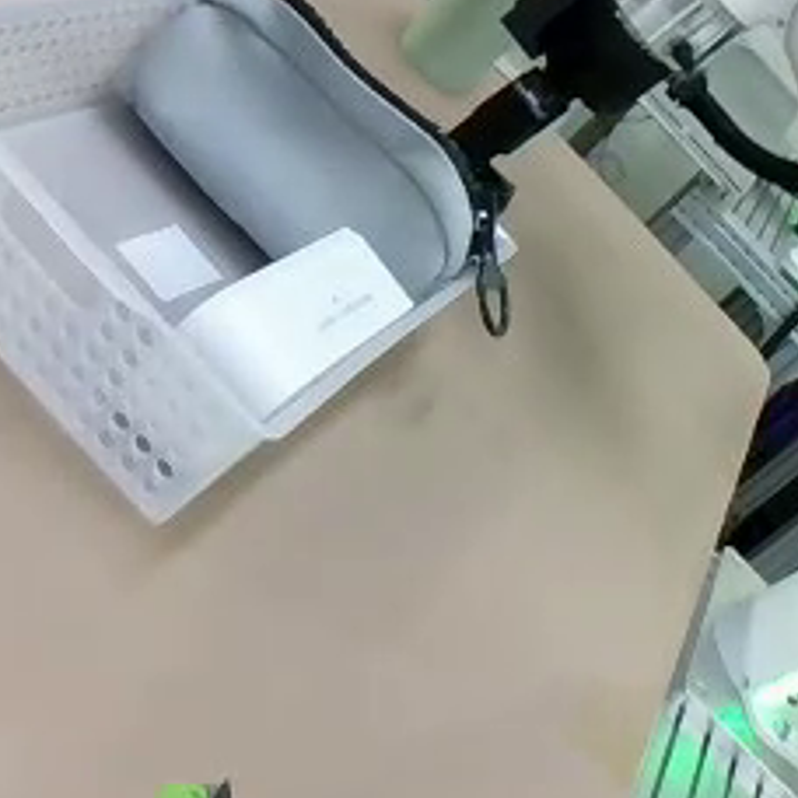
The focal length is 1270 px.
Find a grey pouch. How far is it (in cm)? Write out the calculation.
Position in the image: (306, 148)
Edge pixels: (261, 247), (405, 104)
Apparent size = √((405 - 261)² + (247 - 104)²) = 203 px
Actual size ≈ 10.0 cm
Distance from the camera = focal length · actual size / apparent size = 1270 · 10.0 / 203 = 62.6 cm
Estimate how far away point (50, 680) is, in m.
0.391
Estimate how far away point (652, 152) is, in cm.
209.4
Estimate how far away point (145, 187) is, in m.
0.611
